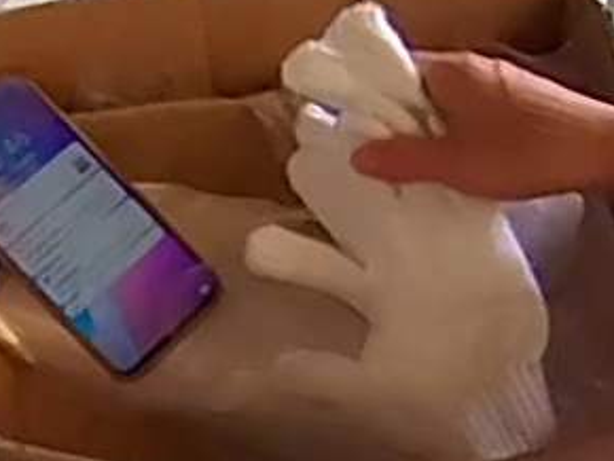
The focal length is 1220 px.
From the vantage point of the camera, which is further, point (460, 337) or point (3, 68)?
point (3, 68)

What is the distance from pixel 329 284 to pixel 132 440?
0.478ft

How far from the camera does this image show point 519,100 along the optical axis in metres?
0.502

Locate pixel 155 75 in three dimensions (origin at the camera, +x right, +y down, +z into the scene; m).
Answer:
(-0.082, -0.084, 0.666)

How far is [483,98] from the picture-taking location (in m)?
0.512

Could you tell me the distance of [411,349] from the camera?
1.870ft

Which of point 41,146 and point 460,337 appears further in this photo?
point 41,146

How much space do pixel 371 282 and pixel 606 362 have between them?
0.129 m

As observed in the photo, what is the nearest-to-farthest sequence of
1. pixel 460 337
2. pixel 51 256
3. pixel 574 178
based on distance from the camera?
1. pixel 574 178
2. pixel 460 337
3. pixel 51 256

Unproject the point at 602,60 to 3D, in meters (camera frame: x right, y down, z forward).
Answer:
(0.153, -0.088, 0.622)

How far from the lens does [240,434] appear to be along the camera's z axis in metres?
0.645

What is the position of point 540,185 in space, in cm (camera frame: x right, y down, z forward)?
(9.7, -1.9, 50.0)

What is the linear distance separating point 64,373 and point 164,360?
0.051 meters

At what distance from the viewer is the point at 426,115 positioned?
0.539 meters

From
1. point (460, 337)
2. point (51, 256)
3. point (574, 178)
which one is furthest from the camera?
point (51, 256)

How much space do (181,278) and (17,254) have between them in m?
0.084

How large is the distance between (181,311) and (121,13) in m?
0.159

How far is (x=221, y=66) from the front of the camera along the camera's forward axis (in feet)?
2.166

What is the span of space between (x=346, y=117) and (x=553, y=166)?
0.104 m

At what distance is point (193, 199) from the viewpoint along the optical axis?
0.699 meters

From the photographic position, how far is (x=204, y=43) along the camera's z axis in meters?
0.651

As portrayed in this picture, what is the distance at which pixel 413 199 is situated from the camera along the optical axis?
1.806ft

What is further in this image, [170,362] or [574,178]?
[170,362]
